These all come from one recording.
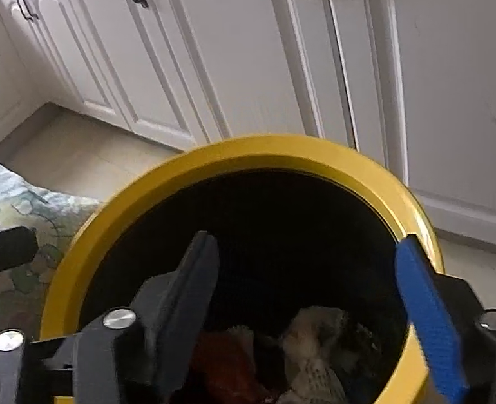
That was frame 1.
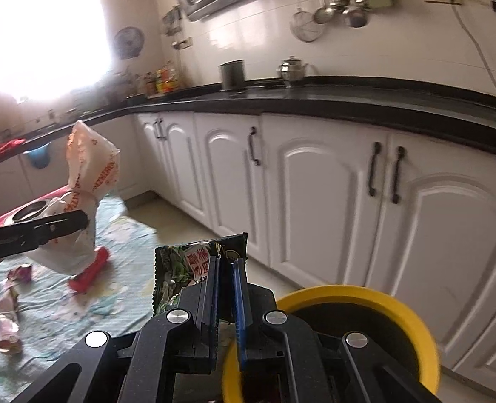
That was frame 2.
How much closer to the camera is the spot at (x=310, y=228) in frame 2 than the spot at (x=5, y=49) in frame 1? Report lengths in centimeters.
67.3
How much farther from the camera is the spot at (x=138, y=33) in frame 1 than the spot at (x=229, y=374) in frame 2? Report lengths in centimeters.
54.7
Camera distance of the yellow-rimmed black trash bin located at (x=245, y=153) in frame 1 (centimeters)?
31.8
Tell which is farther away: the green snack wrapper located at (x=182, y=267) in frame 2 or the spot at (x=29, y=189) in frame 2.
spot at (x=29, y=189) in frame 2
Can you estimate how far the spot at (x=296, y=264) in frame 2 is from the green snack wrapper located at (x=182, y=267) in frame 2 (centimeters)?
81.4
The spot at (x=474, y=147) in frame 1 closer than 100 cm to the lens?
Yep
